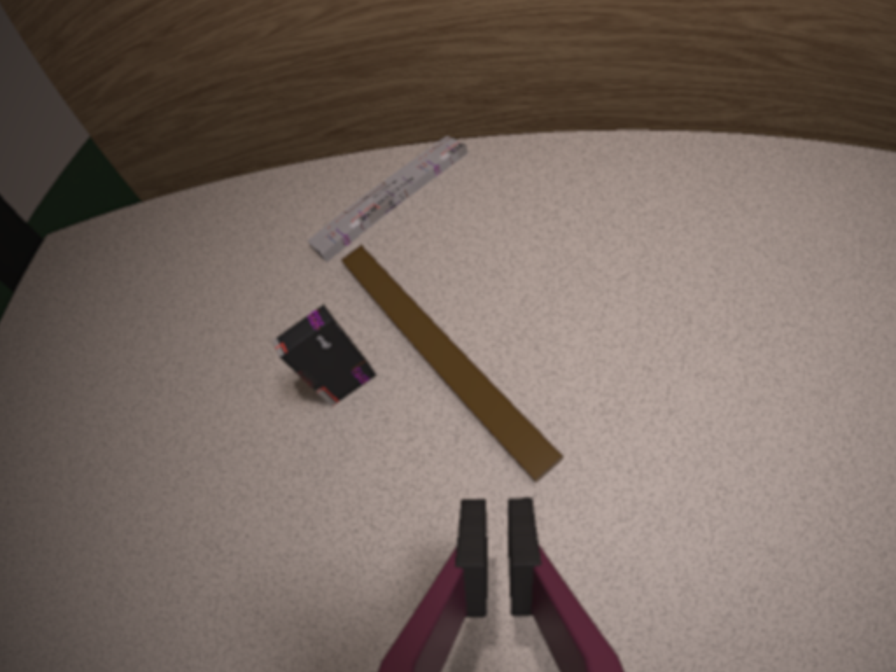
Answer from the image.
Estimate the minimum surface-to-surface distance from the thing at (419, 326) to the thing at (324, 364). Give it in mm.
34 mm

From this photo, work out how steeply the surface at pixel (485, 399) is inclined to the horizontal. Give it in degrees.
0 degrees

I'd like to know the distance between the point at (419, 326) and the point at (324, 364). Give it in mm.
82 mm

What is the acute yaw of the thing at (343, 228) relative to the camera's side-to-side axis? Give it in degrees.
42 degrees

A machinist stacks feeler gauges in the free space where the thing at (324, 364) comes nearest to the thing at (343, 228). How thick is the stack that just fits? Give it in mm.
124 mm

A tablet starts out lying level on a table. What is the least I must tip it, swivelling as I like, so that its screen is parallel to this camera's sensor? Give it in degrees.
34 degrees

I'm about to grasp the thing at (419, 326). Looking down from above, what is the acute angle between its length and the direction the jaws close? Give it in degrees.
51 degrees

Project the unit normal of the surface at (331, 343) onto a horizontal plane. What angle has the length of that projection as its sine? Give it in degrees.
90 degrees

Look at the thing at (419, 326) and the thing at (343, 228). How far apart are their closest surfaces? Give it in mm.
19 mm

